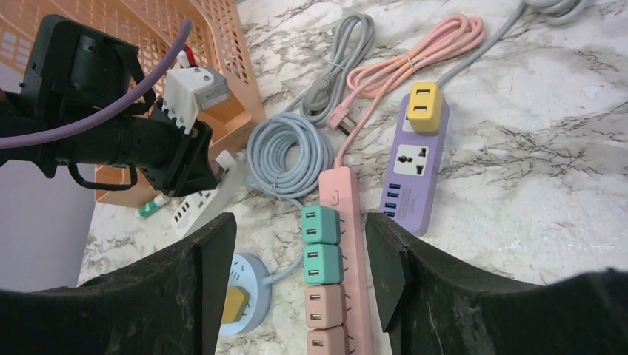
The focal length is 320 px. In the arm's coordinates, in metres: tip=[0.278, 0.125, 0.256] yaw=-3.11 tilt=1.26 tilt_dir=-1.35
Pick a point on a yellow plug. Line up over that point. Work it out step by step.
Yellow plug: at (423, 112)
Spot straight below the gripper: (421, 259)
Error right in the image ~ 0.034 m
Error up in the image ~ 0.131 m
Image right, in the arm's axes = (cos(yaw), sin(yaw)) = (cos(-3.11), sin(-3.11)) = (-1.000, -0.032)
Image up, in the arm's axes = (-sin(yaw), cos(yaw)) = (0.032, -1.000)
Move = error right * image right + error up * image up = 0.034 * (-1.000, -0.032) + 0.131 * (0.032, -1.000) = (-0.030, -0.132) m
New position = tip + move = (0.278, 0.125) + (-0.030, -0.132) = (0.248, -0.007) m
Length of the move = sqrt((-0.030)**2 + (-0.132)**2) = 0.135 m
Already lined up (within 0.02 m)? 0.135 >= 0.02, so no
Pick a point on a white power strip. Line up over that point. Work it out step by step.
White power strip: at (201, 207)
Spot straight below the gripper: (421, 259)
Error right in the image ~ -0.319 m
Error up in the image ~ 0.094 m
Image right, in the arm's axes = (cos(yaw), sin(yaw)) = (cos(-3.11), sin(-3.11)) = (-1.000, -0.032)
Image up, in the arm's axes = (-sin(yaw), cos(yaw)) = (0.032, -1.000)
Move = error right * image right + error up * image up = -0.319 * (-1.000, -0.032) + 0.094 * (0.032, -1.000) = (0.322, -0.084) m
New position = tip + move = (0.278, 0.125) + (0.322, -0.084) = (0.600, 0.041) m
Length of the move = sqrt(0.322**2 + (-0.084)**2) = 0.333 m
Already lined up (within 0.02 m)? 0.333 >= 0.02, so no
